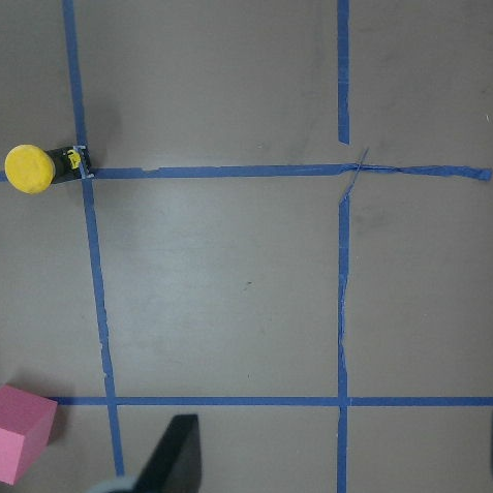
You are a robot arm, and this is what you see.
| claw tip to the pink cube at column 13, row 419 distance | 17 in |
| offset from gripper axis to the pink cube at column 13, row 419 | 12 in left and 5 in down |
